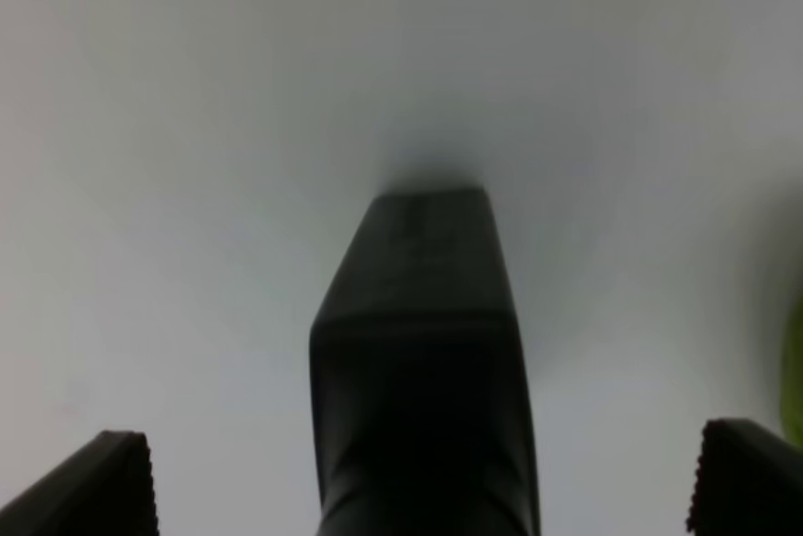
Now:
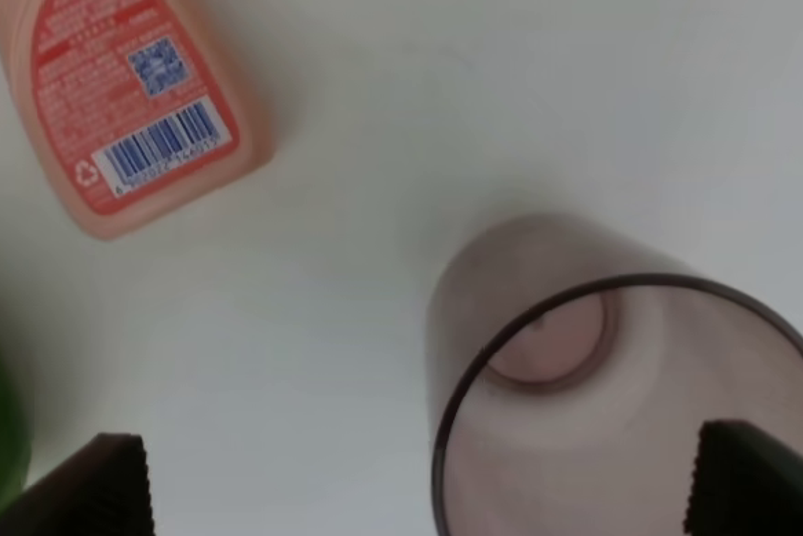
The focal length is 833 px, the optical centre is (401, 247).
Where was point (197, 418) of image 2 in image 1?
out of view
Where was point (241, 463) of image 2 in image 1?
out of view
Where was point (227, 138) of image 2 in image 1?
out of view
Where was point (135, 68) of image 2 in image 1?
out of view
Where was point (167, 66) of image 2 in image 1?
out of view
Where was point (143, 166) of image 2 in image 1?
out of view
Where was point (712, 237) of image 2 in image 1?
out of view
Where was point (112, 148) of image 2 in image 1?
out of view
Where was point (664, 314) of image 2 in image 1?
out of view
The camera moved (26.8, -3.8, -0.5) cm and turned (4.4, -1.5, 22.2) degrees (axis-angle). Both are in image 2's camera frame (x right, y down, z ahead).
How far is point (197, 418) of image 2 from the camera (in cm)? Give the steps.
Match in image 1: out of view, so can't triangulate
Depth by eye ≈ 23.5 cm
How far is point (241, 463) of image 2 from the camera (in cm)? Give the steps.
Match in image 1: out of view, so can't triangulate
Depth by eye ≈ 23.7 cm
